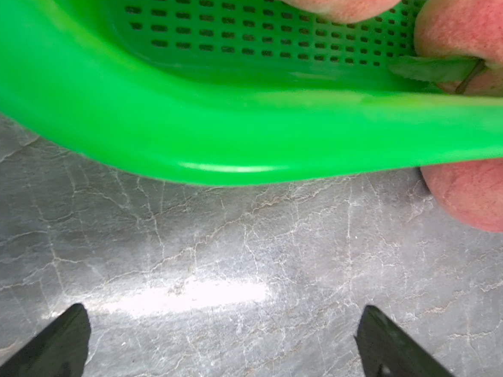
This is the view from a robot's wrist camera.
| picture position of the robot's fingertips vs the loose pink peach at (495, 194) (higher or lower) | lower |
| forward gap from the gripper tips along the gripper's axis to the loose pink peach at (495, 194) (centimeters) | 7 |
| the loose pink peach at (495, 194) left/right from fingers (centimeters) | right: 16 |
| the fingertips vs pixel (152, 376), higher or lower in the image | higher |
